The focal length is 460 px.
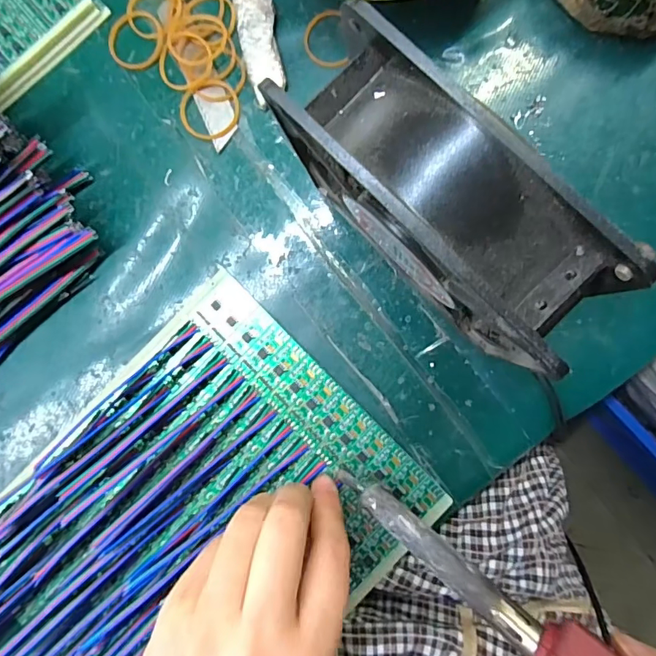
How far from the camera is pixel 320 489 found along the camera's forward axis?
23.5 cm

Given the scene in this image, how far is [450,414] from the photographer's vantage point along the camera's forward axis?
9.36 inches

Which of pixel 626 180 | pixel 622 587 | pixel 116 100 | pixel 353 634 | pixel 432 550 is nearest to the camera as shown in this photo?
pixel 432 550

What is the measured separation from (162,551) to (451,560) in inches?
5.77

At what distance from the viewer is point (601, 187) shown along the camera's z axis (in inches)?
8.76

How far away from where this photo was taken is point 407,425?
241 mm

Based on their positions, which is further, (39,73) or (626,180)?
(39,73)

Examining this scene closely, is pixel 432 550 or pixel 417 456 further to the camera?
pixel 417 456

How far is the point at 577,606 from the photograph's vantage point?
356 millimetres

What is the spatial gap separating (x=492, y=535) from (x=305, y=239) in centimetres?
24.5

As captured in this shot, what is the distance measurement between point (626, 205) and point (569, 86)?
0.070m

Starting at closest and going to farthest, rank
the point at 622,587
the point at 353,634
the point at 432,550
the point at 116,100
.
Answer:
the point at 432,550, the point at 116,100, the point at 353,634, the point at 622,587

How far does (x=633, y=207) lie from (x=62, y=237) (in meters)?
0.293

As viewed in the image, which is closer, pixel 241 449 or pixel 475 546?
pixel 241 449

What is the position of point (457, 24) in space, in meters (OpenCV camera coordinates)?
(0.072, -0.168, 0.231)

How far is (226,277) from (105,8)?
17.5cm

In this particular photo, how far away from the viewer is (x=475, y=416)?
9.31 inches

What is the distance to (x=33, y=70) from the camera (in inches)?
10.28

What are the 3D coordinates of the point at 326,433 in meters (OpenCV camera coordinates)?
(0.001, 0.051, 0.246)

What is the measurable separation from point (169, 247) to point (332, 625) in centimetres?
19.0

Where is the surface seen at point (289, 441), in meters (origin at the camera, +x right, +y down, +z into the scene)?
(-0.018, 0.055, 0.248)

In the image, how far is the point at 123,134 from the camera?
0.847 feet

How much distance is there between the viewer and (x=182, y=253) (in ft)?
0.838
